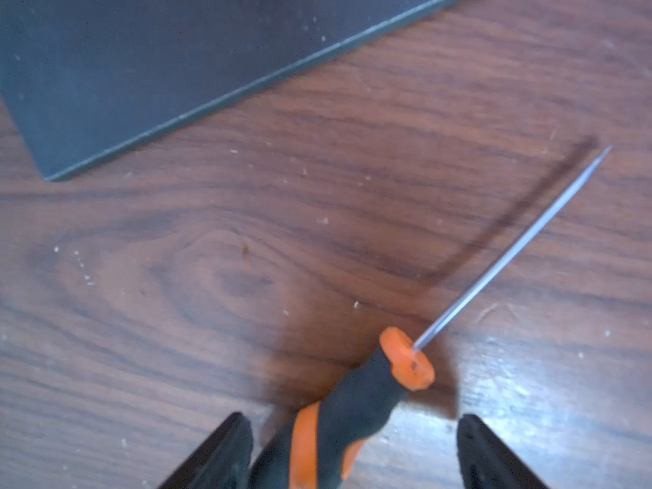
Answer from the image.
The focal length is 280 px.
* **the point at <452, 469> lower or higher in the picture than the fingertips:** lower
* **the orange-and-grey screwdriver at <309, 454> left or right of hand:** left
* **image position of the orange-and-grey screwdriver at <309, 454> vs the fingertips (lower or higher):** lower
